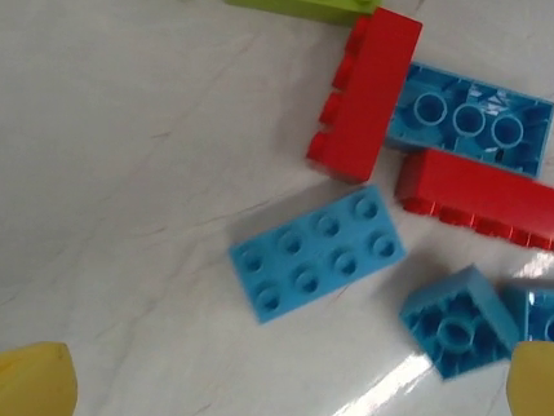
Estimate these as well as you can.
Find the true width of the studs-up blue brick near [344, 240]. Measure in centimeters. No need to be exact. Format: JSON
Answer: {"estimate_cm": 3}
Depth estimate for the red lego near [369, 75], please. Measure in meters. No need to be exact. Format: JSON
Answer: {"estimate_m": 0.19}
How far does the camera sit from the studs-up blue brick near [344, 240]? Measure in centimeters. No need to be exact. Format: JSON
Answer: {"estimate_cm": 20}
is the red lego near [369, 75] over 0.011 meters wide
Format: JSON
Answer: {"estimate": true}
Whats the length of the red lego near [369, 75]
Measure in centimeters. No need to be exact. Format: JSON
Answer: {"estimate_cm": 6}
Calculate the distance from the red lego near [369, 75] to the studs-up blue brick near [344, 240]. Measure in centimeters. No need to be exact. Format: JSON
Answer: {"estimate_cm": 6}
